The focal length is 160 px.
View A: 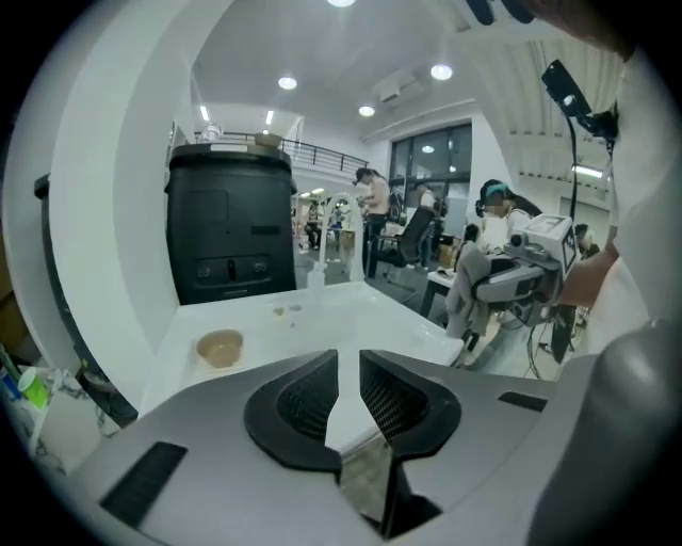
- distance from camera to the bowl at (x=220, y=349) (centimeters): 32.3
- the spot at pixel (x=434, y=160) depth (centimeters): 394.7
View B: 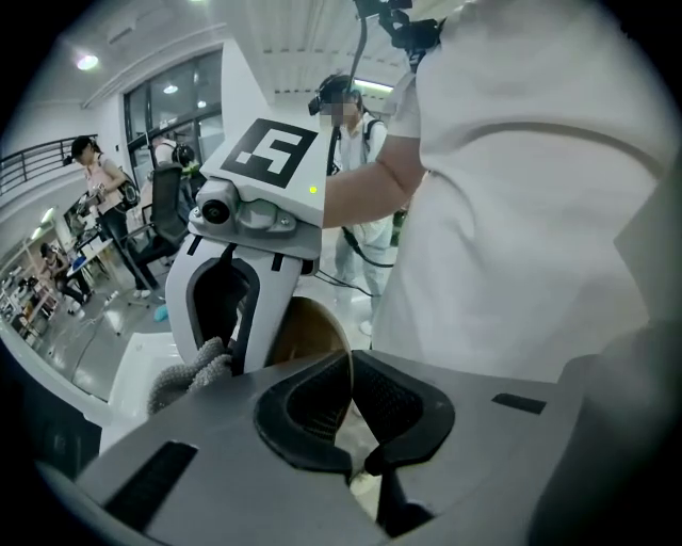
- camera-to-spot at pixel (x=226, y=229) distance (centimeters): 10.7
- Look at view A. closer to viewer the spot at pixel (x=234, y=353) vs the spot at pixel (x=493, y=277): spot at pixel (x=493, y=277)
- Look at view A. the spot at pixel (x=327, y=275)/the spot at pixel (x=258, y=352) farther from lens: spot at pixel (x=327, y=275)
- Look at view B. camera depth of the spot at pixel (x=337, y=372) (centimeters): 7.2
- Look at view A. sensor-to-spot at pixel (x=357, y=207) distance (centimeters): 31.4
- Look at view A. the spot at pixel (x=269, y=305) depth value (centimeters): 49.4
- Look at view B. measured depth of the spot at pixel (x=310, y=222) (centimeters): 12.4
